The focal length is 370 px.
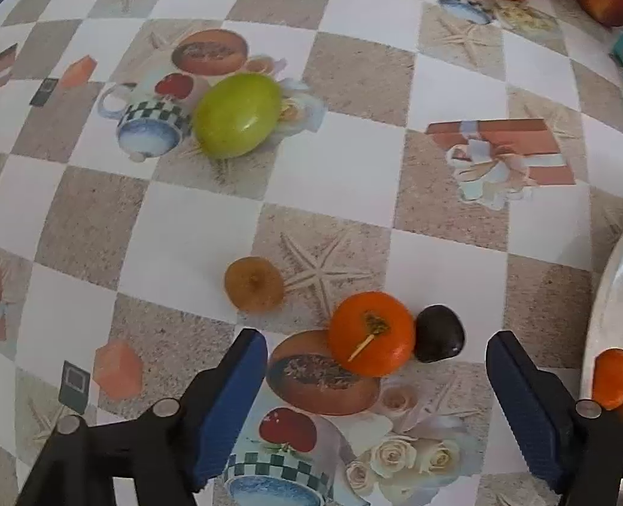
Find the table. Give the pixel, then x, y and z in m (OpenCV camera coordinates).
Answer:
(367, 197), at (0.028, -0.028, 0.184)

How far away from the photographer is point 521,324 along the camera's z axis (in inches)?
6.70

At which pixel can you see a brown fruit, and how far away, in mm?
[254, 284], 151 mm

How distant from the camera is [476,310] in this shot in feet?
0.564

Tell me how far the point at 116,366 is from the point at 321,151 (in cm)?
15.5

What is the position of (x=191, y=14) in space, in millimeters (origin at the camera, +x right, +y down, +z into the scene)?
(-93, -166, 212)

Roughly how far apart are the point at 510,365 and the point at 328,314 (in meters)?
0.098

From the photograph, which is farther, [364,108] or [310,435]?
[364,108]

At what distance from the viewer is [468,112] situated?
0.648 feet

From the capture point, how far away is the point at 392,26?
21.1 centimetres

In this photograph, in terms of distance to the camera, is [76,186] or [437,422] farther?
[76,186]

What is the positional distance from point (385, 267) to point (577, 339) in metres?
0.124

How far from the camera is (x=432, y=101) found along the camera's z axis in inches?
7.82

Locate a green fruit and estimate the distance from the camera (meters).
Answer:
(237,115), 0.159 meters

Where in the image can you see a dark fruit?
[439,333]

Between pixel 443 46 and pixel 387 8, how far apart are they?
0.050 metres

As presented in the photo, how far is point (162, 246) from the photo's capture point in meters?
0.176

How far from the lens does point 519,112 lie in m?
0.199

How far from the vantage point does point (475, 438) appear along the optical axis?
0.156 meters

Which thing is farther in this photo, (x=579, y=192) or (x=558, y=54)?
(x=558, y=54)

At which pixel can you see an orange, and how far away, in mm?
(371, 333), 138 mm

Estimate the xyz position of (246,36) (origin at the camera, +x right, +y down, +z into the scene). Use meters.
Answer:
(-0.048, -0.139, 0.207)
